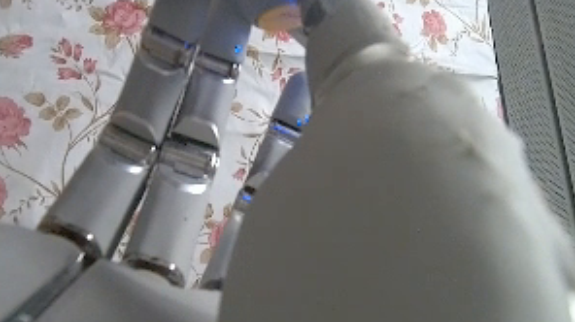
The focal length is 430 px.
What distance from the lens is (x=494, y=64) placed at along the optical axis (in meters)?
0.815

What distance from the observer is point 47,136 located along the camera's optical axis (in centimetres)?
56.6

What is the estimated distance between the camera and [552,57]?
5.000 ft

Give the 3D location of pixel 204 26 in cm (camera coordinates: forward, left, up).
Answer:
(11.6, 2.2, 3.3)

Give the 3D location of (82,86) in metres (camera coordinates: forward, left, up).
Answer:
(0.594, 0.287, 0.095)

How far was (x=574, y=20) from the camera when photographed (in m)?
1.460

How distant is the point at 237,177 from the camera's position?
639 mm

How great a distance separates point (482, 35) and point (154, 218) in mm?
843

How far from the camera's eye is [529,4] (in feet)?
5.298

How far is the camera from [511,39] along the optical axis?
1.679 m

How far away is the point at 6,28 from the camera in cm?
58.1

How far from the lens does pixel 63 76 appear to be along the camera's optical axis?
58.9 cm

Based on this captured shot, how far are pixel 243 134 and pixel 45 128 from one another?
0.899 feet

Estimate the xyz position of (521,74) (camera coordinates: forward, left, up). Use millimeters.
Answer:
(1642, -842, 284)
